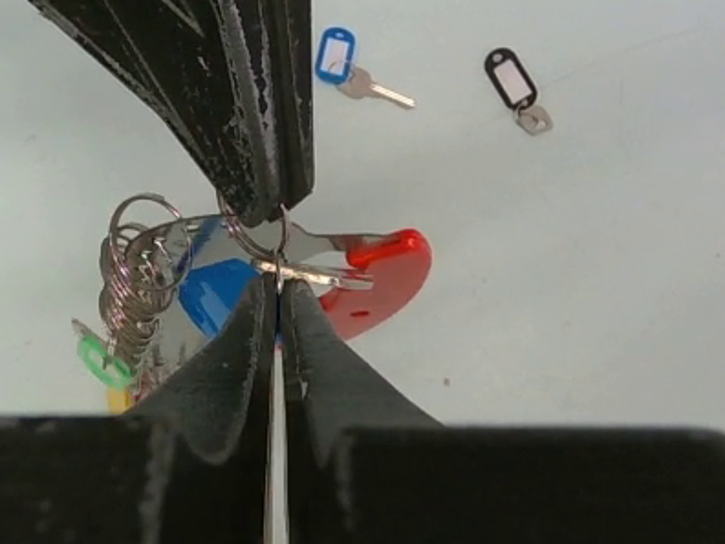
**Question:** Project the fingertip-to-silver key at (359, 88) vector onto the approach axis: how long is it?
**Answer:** ~273mm.

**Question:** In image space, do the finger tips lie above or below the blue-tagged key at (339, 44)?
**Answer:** Below.

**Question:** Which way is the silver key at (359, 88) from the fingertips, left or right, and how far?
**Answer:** 50mm right.

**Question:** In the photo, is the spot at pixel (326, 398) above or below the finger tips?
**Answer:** Below.

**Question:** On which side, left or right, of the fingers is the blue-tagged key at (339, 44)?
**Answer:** Right.

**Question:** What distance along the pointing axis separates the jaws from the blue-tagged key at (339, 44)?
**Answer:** ~304mm.

